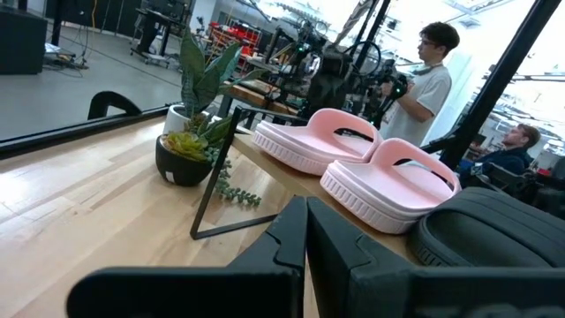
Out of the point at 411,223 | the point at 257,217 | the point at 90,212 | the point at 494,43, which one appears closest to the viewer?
the point at 411,223

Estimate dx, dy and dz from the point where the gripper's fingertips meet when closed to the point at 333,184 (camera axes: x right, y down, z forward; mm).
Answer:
(30, 0, 126)

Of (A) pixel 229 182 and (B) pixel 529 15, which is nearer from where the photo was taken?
(A) pixel 229 182

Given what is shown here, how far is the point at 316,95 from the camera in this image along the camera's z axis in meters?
0.579

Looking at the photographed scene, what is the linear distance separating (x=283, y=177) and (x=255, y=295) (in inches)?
9.83

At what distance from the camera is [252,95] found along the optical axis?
73.11 inches

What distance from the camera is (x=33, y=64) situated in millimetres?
2908

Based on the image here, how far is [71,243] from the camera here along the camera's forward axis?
0.973ft

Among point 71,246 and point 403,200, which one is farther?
point 71,246

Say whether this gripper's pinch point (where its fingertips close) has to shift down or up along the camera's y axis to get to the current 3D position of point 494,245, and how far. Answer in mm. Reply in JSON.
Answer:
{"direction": "down", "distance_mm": 40}

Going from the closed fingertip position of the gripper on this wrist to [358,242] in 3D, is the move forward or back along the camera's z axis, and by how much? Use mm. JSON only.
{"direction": "back", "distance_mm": 40}

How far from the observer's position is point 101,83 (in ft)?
11.298

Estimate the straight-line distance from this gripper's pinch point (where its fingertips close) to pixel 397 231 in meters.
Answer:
0.149

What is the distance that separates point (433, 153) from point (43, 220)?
789mm

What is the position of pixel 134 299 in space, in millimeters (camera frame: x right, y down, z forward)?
(-18, 17, 35)

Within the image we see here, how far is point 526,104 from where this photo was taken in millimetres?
3333

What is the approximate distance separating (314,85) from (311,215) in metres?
0.529

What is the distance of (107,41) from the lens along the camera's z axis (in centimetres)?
472.9

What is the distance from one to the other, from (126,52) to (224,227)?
5.368 m

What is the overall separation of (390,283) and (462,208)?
22.4cm

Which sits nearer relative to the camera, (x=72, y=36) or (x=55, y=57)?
(x=55, y=57)

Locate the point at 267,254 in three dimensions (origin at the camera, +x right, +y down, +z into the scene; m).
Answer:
(-0.004, 0.021, 0.063)

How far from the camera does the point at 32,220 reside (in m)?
0.302

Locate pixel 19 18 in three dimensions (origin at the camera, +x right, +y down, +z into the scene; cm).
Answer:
(-249.9, -134.5, 267.9)

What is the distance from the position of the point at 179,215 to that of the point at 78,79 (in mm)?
3802

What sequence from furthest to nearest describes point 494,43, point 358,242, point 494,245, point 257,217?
point 494,43 > point 257,217 > point 494,245 > point 358,242

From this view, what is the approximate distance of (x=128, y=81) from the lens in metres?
3.888
